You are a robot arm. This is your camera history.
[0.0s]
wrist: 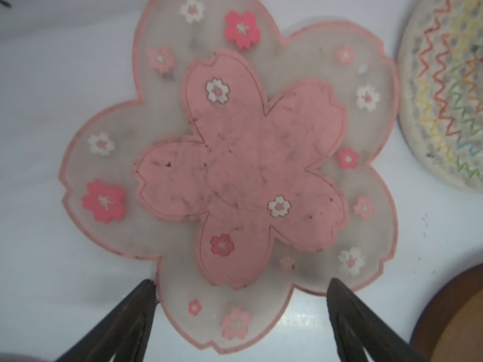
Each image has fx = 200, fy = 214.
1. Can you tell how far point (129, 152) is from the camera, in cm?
8.9 cm
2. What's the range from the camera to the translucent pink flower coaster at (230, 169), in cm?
9.3 cm
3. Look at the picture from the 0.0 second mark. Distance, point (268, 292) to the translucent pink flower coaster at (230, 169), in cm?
6.2 cm
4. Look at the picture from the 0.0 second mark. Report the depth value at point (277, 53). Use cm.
8.9 cm
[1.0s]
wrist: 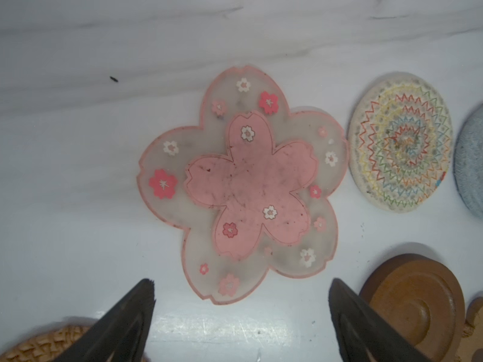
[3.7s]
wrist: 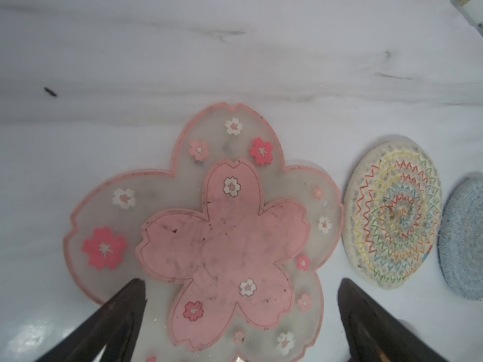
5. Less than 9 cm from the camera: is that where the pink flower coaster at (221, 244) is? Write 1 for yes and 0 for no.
0
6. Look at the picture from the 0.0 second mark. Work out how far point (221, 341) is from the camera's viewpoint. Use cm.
10.6 cm
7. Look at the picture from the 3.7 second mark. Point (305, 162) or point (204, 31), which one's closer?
point (204, 31)
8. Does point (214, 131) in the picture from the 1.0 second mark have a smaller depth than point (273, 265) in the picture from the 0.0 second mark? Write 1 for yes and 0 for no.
0
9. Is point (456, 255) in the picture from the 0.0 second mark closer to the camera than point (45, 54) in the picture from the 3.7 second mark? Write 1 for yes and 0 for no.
0
